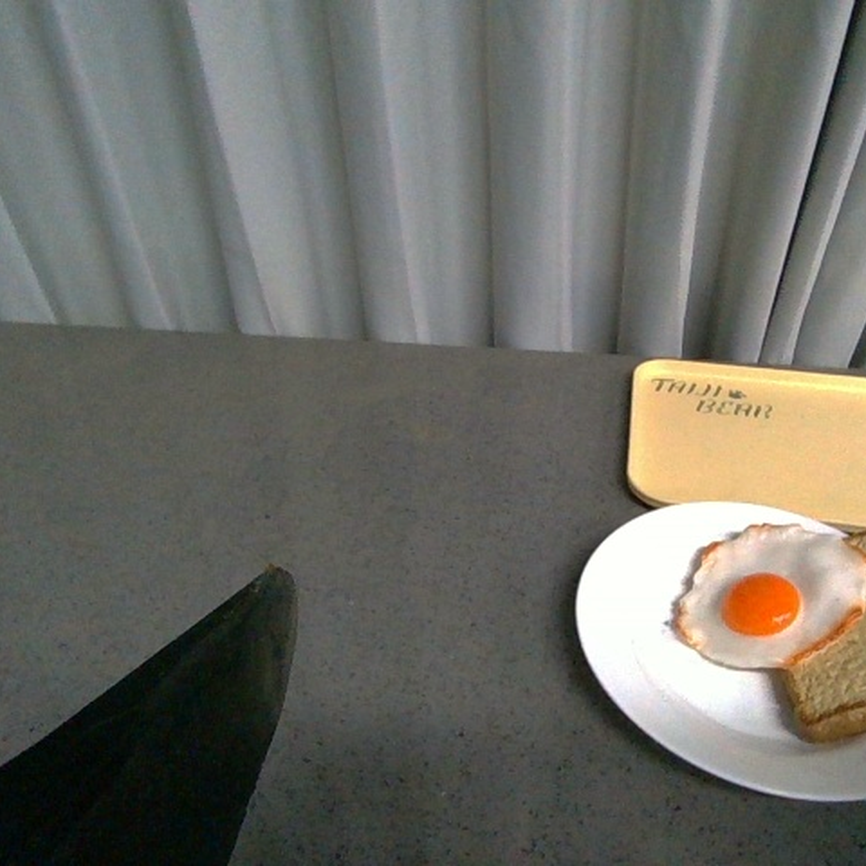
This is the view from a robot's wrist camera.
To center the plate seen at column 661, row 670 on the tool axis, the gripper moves 0.07 metres to the right and 0.23 metres down.
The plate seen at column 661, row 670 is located 0.31 metres from the end effector's fingertips.
